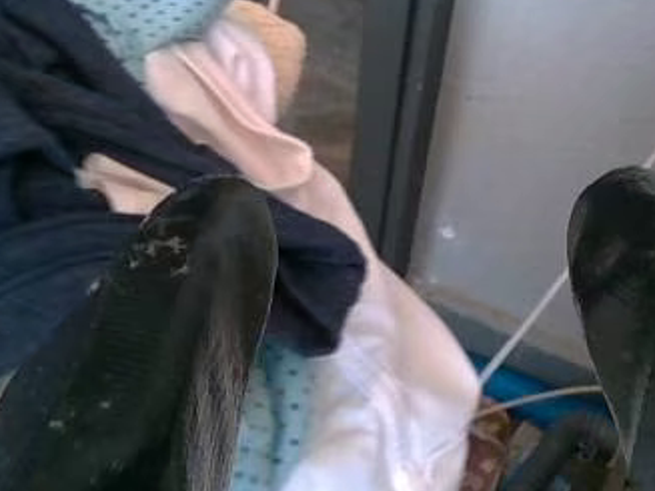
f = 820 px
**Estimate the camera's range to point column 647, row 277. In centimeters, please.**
It's roughly 8.0 cm from the lens.

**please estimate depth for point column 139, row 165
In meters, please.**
Close to 0.236 m.

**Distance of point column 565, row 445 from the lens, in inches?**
The camera is 36.1 in from point column 565, row 445.

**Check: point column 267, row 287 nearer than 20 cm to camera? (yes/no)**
yes

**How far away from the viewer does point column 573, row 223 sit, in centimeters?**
It's about 10.7 cm away.

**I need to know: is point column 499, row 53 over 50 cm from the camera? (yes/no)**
yes

